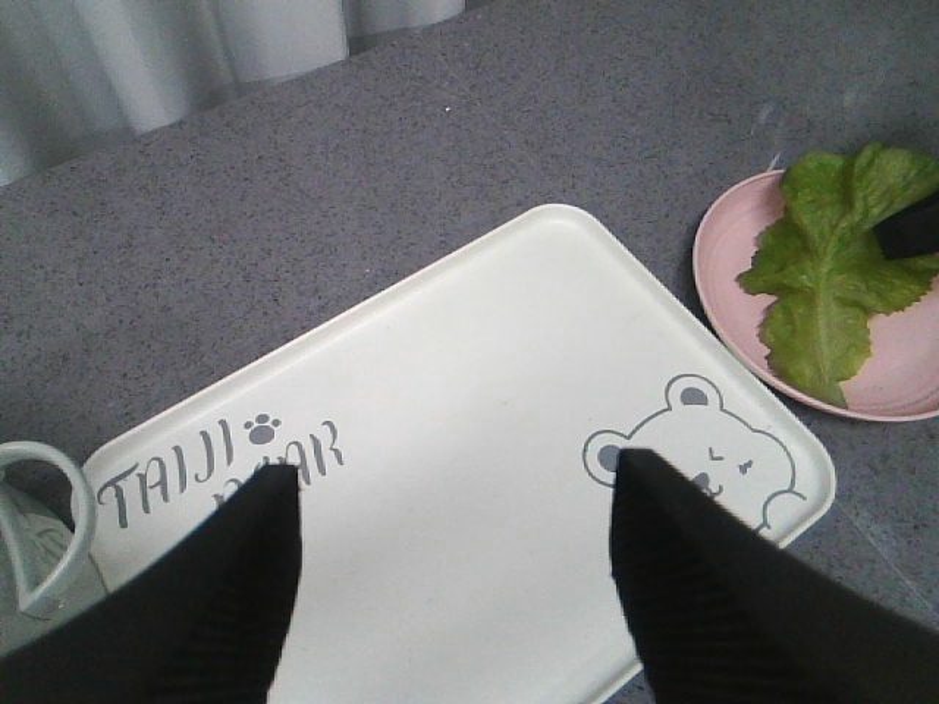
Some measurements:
How far must the arm move sideways so the gripper is aligned with the lettuce leaf @ [829, 277]? Give it in inches. Tell me briefly.

9.9 in right.

How far would my fingertips travel in a straight line to get to the tray @ [451, 417]? Give it in inches. Tell me briefly.

roughly 12.6 in

